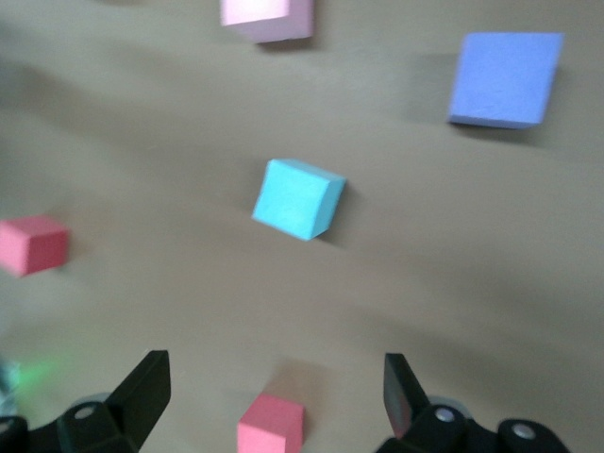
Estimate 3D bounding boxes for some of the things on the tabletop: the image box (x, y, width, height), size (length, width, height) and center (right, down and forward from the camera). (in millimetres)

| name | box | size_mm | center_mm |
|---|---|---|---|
| blue cube | [252, 159, 93, 82] | [66, 65, 61] | [2, -30, 370] |

